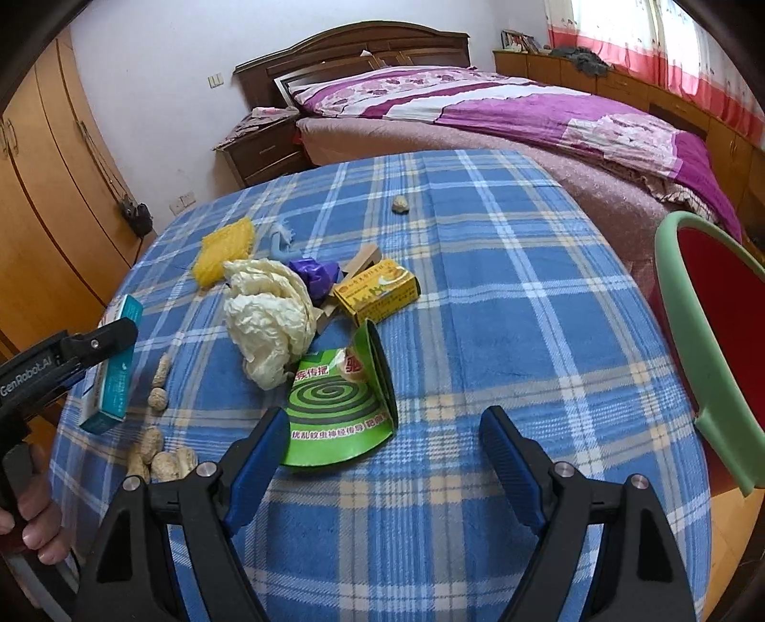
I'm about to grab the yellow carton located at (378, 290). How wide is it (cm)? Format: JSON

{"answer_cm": 3.1}

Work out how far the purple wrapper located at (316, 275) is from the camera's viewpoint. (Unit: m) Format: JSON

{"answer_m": 0.163}

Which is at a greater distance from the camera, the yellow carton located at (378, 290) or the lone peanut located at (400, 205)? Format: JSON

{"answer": "lone peanut"}

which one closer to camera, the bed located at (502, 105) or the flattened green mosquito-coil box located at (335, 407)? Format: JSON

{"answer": "flattened green mosquito-coil box"}

